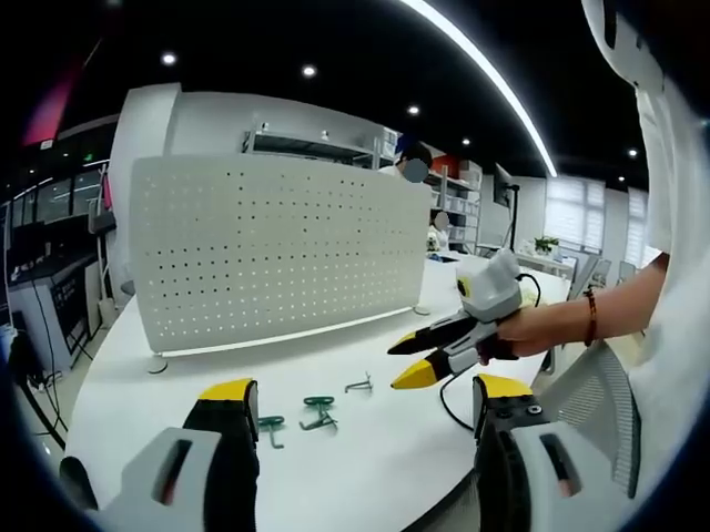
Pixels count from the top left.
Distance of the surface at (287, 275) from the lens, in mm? 448 millimeters.
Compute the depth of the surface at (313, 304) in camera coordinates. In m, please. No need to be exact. 0.50 meters.
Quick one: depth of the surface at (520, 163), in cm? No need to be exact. 431 centimeters.
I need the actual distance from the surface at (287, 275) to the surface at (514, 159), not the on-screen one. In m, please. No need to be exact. 5.92 meters.
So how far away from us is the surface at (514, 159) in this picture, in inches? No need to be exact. 165 inches.
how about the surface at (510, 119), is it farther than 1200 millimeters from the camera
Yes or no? Yes.
